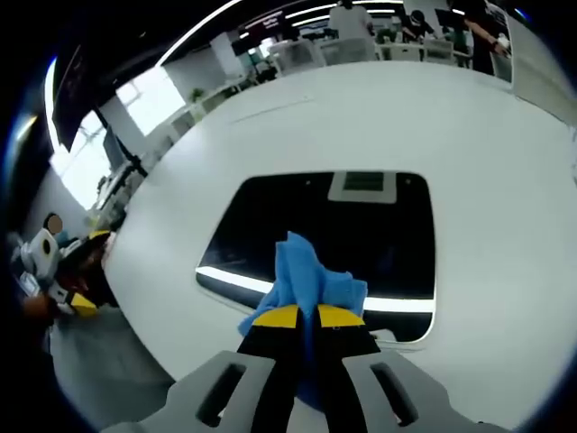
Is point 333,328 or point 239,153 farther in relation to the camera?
point 239,153

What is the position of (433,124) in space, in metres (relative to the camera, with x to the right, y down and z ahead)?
(0.213, -0.153, 0.214)

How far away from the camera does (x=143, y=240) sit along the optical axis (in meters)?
0.30

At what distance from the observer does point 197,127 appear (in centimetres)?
74.7

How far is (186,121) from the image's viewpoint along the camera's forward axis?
3.69 metres

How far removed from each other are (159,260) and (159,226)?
94mm

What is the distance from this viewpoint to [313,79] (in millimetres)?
577

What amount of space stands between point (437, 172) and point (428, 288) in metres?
0.13

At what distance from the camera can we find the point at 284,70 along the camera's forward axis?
152.9 cm

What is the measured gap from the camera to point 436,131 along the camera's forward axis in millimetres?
203

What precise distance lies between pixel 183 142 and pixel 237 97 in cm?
41.7

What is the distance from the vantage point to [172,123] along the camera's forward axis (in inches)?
135.68

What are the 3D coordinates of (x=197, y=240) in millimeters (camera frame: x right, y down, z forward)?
(-134, 26, 229)

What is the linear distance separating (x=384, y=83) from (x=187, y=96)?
6.08 meters

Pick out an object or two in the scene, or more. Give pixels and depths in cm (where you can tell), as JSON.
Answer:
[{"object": "mirror", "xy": [361, 230]}, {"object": "cleaning cloth", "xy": [306, 280], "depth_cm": 11.6}]

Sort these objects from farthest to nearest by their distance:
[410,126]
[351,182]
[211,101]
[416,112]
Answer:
[211,101]
[416,112]
[410,126]
[351,182]

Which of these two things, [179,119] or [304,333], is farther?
[179,119]

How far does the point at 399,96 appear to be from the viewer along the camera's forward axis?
298mm
